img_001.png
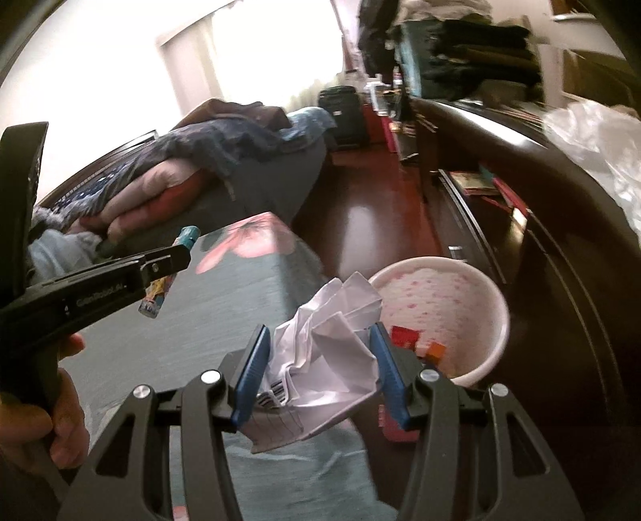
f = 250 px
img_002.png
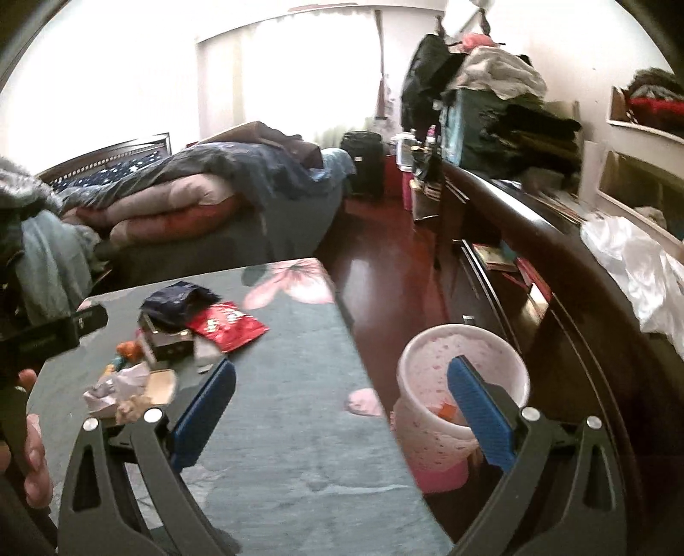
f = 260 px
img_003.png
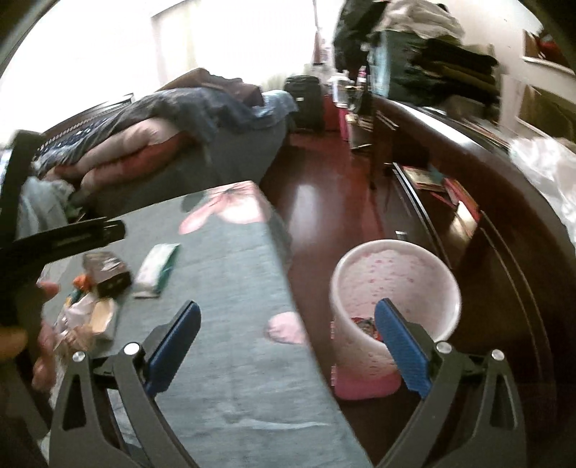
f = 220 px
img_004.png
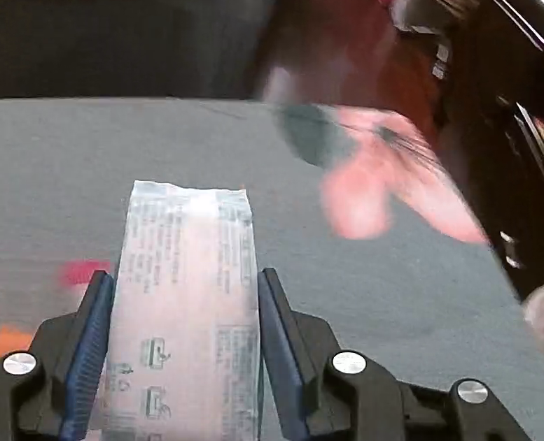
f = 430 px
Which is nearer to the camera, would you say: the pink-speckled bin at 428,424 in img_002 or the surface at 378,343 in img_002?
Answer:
the pink-speckled bin at 428,424 in img_002
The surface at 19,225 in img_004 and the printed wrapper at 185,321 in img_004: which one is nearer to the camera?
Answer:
the printed wrapper at 185,321 in img_004
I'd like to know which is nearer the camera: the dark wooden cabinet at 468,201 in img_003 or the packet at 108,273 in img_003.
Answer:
the packet
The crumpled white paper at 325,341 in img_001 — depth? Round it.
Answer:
11 cm
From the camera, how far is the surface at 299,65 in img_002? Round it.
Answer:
227 cm
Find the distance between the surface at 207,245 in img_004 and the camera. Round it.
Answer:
13 cm
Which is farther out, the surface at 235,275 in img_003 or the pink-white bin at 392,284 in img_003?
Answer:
the pink-white bin at 392,284 in img_003
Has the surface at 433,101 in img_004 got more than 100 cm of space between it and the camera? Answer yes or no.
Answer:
yes
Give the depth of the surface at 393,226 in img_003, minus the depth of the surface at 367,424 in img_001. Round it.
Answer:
32 cm
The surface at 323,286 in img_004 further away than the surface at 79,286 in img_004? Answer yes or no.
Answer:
yes
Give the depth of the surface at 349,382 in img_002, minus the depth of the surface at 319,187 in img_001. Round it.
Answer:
-166 cm
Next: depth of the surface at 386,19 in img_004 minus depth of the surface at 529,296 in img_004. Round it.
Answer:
138 cm
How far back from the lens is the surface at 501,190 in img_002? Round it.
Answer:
56 cm
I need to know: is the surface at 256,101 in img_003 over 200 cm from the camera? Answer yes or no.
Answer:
no
